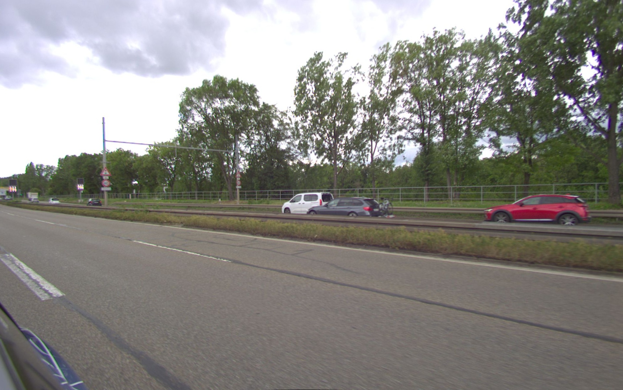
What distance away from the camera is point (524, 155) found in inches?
939

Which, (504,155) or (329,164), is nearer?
(504,155)

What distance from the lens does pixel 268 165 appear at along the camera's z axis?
4145cm

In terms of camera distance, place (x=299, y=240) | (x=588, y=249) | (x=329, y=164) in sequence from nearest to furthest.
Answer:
(x=588, y=249) → (x=299, y=240) → (x=329, y=164)

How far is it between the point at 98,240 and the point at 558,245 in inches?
508

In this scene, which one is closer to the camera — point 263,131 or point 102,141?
point 102,141

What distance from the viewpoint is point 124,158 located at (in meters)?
78.0

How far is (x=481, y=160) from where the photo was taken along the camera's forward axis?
85.7 ft

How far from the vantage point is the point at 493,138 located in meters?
26.6

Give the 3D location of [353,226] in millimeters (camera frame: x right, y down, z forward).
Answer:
(1418, 953, 9890)

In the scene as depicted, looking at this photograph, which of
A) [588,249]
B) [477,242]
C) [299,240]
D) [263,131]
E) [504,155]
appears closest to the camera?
[588,249]

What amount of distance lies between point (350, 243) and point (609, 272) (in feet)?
18.8

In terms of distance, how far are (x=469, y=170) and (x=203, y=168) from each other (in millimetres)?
41265

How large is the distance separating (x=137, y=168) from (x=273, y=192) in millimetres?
47120

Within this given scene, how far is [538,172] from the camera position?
82.2 feet

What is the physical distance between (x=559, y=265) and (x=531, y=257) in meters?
0.52

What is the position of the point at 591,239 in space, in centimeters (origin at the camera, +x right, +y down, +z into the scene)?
(570, 87, 647)

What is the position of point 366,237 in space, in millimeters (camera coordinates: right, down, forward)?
(1744, 1244, 9494)

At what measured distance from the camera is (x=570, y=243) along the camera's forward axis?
6586 millimetres

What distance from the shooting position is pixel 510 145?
25.0 meters

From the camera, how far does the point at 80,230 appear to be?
14639mm

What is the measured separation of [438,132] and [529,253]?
23.6m
